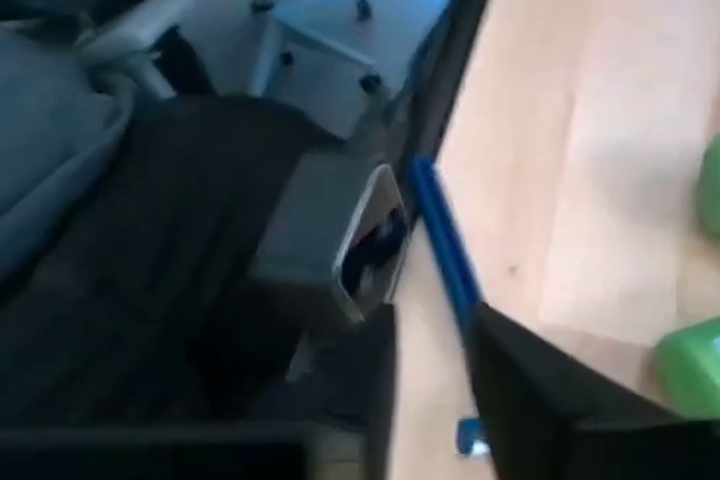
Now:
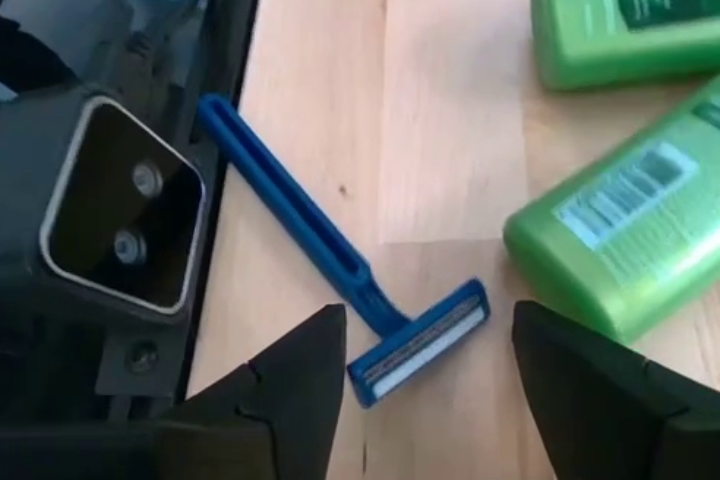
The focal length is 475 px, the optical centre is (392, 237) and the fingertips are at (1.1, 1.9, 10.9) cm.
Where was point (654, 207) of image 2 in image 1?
out of view
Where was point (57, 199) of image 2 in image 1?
[351, 235]
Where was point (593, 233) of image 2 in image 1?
out of view
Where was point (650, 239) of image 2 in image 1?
out of view
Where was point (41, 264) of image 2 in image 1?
[335, 277]
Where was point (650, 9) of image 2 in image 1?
out of view
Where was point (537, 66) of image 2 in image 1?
[699, 209]
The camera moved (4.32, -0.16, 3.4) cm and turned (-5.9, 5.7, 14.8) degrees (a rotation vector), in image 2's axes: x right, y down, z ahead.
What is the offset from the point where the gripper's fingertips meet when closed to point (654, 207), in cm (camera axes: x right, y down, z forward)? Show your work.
Same point in image 1: out of view, so can't triangulate
Depth by eye: about 10.2 cm
Right of the camera = (x - centre x) * depth / focal length = (654 - 392) * 10.2 / 475 = 5.6 cm
Down from the camera = (y - centre y) * depth / focal length = (207 - 237) * 10.2 / 475 = -0.6 cm
From the fingertips = (right, down, depth) - fingertips = (5.6, -0.6, 10.2) - (1.1, 1.9, 10.9) = (4.5, -2.5, -0.7) cm
Would the fingertips close on that exact spot? no
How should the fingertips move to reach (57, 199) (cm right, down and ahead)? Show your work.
Same point in image 1: (351, 235)
Lens distortion: small
Corrected for the turn = (351, 235) rotated by (5.9, -5.7, -14.8) degrees = (298, 203)
Disparity in x = 298 - 57 = 241 px
Pixels from centre = 298 - 392 = -94 px
Depth = (focal length * move right - pixels from centre * move ahead) / disparity = (475 * 4.32 - (-94) * 3.4) / 241 = (2052 - (-319.6)) / 241 = 2371.6 / 241 = 9.8 cm
Right of the camera = (x - centre x) * depth / focal length = (57 - 392) * 9.8 / 475 = -6.9 cm
Down from the camera = (y - centre y) * depth / focal length = (199 - 237) * 9.8 / 475 = -0.8 cm
From the fingertips = (right, down, depth) - fingertips = (-6.9, -0.8, 9.8) - (1.1, 1.9, 10.9) = (-8.0, -2.7, -1.1) cm
Would the fingertips close on that exact spot? no
